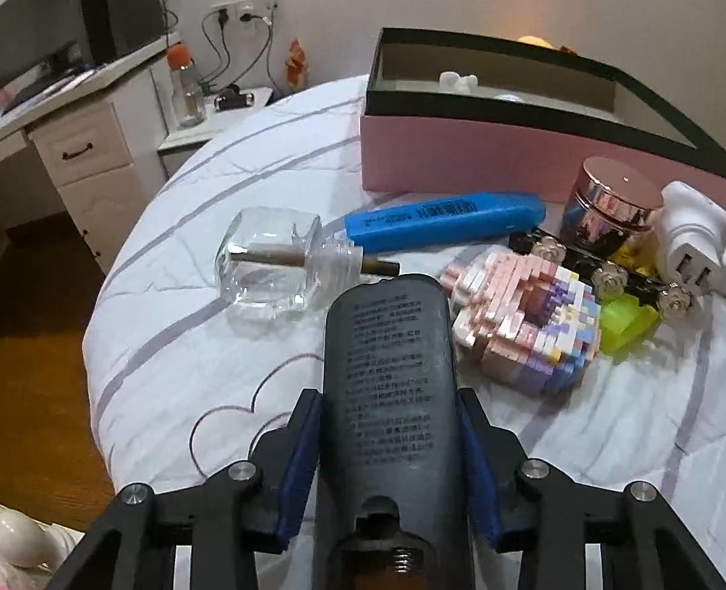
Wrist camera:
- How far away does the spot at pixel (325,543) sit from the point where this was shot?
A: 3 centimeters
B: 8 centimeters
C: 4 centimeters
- B: 8 centimeters
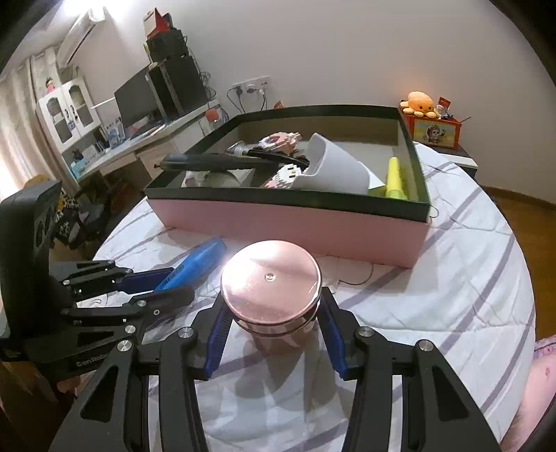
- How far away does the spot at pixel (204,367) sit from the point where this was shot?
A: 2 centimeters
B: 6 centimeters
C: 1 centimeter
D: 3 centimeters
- B: 6 centimeters
